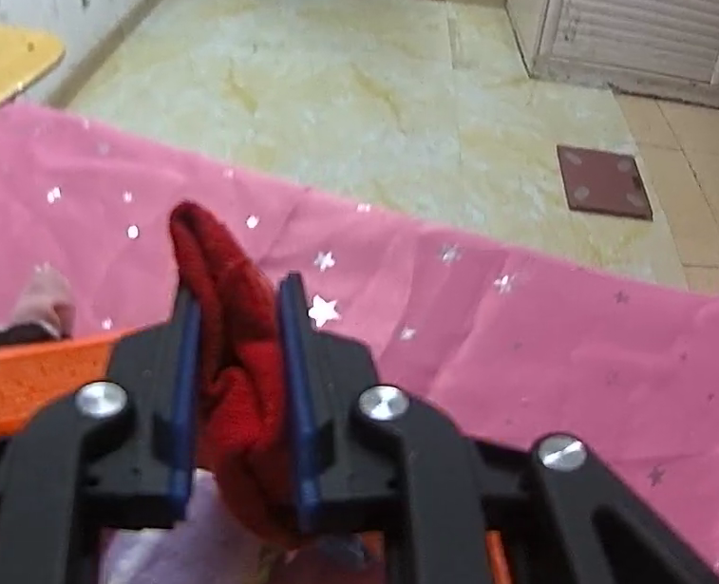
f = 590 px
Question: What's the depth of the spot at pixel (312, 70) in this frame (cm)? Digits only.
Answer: 179.7

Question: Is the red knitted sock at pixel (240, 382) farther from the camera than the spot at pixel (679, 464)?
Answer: no

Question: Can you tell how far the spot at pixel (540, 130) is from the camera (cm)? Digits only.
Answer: 167.1

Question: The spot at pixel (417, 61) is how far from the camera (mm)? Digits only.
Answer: 1879

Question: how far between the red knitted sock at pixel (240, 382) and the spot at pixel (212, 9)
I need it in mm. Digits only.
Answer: 2327

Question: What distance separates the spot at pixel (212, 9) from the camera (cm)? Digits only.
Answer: 207.2

